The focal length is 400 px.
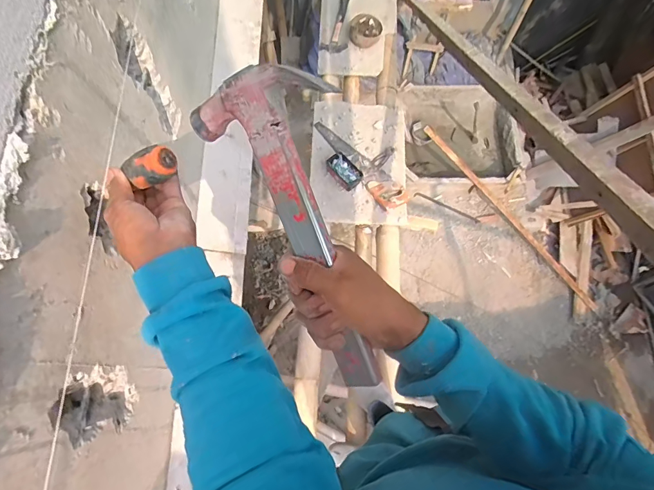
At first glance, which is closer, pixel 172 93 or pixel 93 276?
pixel 93 276

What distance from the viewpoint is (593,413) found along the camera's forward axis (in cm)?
34.7

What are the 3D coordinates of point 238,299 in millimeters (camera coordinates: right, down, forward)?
(-161, 99, 736)

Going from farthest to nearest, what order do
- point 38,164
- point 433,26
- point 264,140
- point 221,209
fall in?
1. point 433,26
2. point 221,209
3. point 38,164
4. point 264,140

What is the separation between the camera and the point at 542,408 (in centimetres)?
33.9

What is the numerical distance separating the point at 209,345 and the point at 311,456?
0.117 meters

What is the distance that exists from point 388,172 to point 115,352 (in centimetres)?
120.2

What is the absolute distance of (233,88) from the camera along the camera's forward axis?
0.318 meters

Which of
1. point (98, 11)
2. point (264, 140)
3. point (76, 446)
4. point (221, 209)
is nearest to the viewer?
point (264, 140)

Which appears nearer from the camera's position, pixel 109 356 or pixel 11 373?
pixel 11 373

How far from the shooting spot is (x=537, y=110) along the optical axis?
29.34 inches

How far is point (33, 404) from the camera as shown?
362 millimetres

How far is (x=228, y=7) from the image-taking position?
2.945 feet

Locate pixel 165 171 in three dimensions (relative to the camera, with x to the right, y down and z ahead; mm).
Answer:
(-154, -70, 386)

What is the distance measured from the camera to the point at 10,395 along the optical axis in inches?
13.34

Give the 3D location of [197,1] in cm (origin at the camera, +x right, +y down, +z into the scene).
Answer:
(-24.4, -46.0, 76.3)

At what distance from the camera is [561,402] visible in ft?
1.150

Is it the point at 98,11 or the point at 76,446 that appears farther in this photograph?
the point at 98,11

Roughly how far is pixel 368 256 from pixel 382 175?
306 mm

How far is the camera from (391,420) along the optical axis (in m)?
0.607

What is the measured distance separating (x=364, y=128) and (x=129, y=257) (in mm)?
1338

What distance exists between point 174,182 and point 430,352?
0.299 meters

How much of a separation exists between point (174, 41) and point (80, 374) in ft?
1.714
